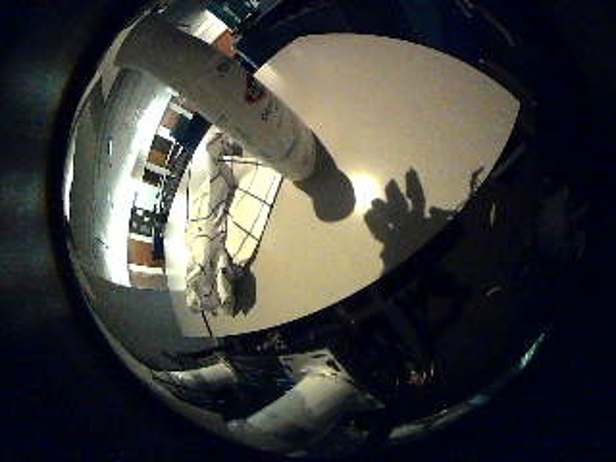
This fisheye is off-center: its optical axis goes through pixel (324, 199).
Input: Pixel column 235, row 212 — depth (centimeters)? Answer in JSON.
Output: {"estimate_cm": 23.1}
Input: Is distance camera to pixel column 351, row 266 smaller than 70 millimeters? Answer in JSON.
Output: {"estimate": false}
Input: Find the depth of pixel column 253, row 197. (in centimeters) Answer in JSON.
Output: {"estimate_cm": 22.7}
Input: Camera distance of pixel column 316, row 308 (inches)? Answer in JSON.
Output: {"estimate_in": 5.4}
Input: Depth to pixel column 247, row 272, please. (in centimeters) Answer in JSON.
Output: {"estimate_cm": 19.6}
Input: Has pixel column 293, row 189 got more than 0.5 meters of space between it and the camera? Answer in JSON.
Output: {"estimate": false}
